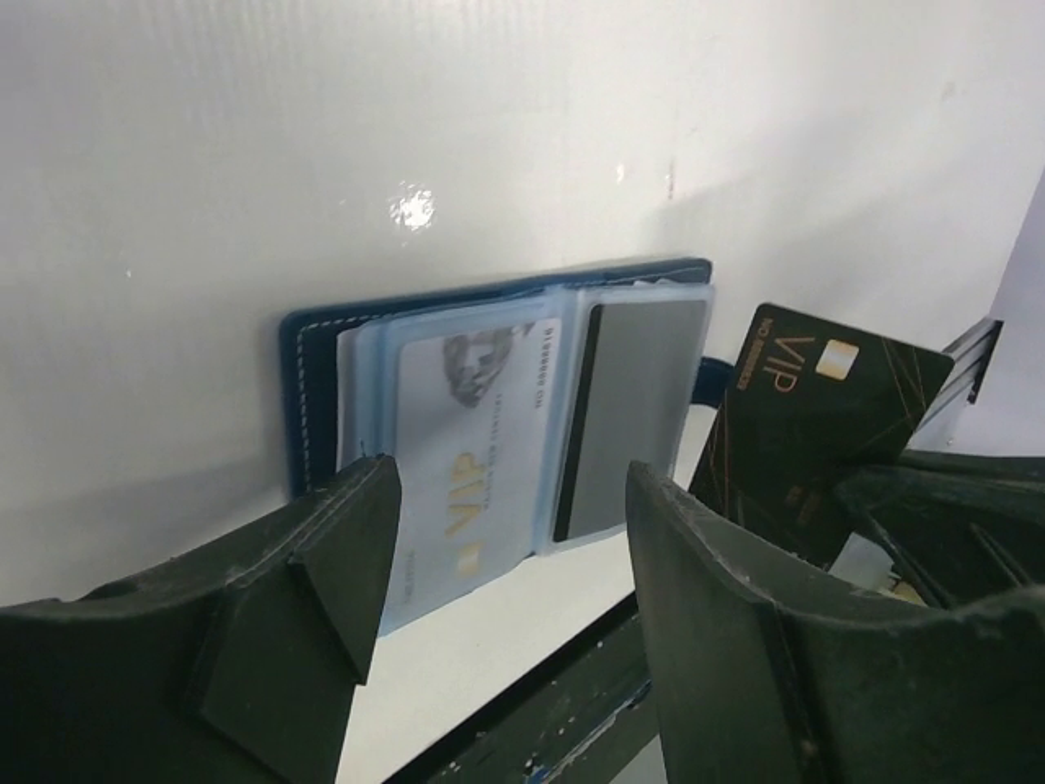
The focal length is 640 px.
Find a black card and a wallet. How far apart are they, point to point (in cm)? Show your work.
Black card: pixel (828, 399), depth ~ 18.6 cm
Wallet: pixel (513, 396), depth ~ 18.7 cm
Gap across the image ~ 9.3 cm
Depth gap = 18.7 - 18.6 = 0.1 cm
Distance = sqrt(gap across the image**2 + depth gap**2) = sqrt(9.3**2 + 0.1**2) = 9.3 cm
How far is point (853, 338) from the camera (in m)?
0.179
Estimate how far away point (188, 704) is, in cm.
6.2
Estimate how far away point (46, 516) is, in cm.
12.5
